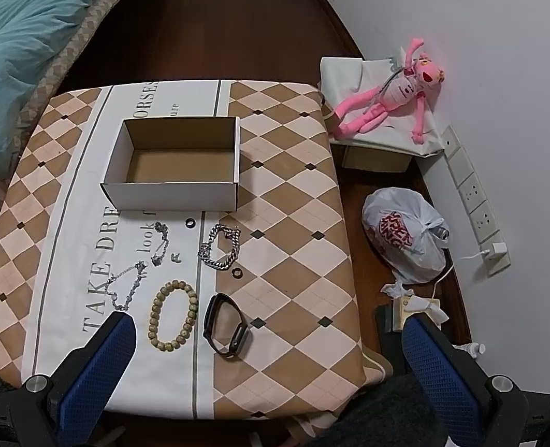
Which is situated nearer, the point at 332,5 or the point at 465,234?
the point at 465,234

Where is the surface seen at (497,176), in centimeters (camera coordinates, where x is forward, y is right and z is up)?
(64.4, 55.0, 11.4)

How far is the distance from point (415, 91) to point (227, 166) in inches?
27.55

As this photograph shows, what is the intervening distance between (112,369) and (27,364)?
375 mm

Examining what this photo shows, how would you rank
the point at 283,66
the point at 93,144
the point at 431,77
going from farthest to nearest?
the point at 283,66
the point at 431,77
the point at 93,144

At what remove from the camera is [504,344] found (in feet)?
2.004

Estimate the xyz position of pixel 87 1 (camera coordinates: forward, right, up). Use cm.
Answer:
(67.6, -57.0, 68.4)

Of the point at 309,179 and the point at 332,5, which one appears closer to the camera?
the point at 309,179

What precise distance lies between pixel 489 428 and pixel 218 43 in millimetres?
1665

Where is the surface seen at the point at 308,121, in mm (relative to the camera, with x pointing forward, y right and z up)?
(543, 60, 179)

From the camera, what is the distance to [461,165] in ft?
2.559

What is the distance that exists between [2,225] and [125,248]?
24.5cm

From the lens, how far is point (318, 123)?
1.784ft

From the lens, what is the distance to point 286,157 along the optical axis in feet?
1.639

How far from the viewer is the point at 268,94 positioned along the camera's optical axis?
0.569m

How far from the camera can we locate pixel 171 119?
43.0 cm

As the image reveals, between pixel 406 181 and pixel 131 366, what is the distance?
3.264 ft

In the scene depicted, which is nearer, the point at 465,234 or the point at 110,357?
the point at 110,357

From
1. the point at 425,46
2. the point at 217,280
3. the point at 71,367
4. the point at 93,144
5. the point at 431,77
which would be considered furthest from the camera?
the point at 425,46

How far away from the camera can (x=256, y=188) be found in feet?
1.527

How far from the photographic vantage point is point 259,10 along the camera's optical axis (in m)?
1.615

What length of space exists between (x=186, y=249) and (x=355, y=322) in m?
0.238

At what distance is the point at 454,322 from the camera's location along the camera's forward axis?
2.628 ft
